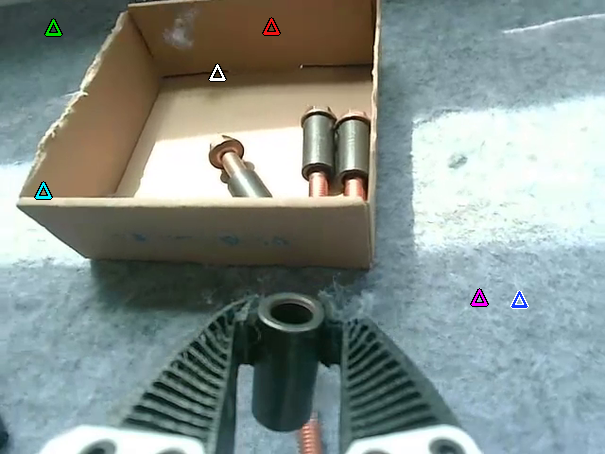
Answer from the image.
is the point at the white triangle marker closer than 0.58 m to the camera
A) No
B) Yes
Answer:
B)
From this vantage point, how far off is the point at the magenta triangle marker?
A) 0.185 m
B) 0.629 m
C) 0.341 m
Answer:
A)
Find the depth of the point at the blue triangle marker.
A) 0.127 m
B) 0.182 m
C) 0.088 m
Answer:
B)
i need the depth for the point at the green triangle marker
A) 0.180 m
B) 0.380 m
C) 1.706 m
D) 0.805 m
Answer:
B)
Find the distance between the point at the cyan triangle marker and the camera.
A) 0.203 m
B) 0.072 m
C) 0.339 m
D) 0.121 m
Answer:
A)
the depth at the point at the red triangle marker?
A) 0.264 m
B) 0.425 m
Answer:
A)
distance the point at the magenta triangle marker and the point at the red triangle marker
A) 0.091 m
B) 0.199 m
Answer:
B)
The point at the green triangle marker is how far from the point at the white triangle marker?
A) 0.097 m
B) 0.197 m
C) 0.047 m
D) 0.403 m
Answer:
B)
